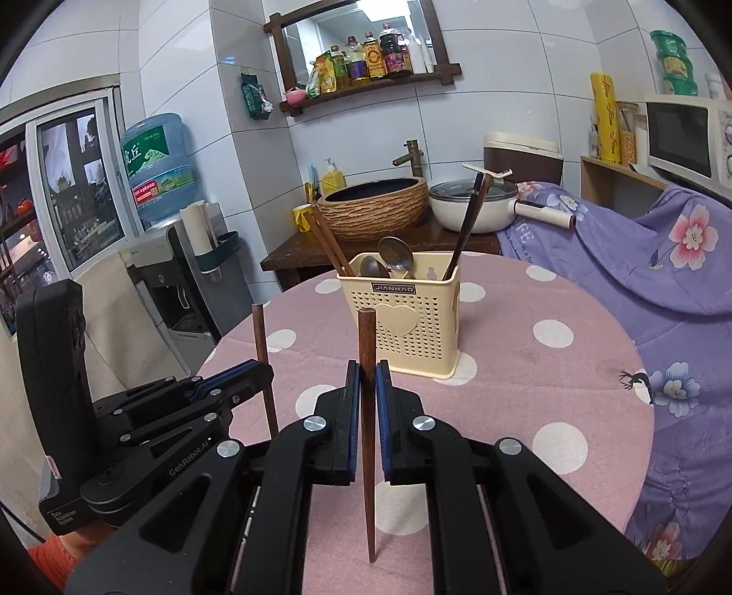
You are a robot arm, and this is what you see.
Guess how far the spot at (536, 379) is from the lens. Report lengths in inches. No need to be exact. Return JSON.

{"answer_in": 12}

Guess how far the spot at (422, 337) is from the lens. Report lengths in inches. No need to be exact. Return JSON.

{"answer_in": 13}

Guess how far the spot at (250, 99) is from the lens. Report lengths in inches. No need to be exact. Return JSON.

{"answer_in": 31}

Guess how far the spot at (226, 101) is from the lens. Report lengths in inches. No need to be exact. Return JSON.

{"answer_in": 28}

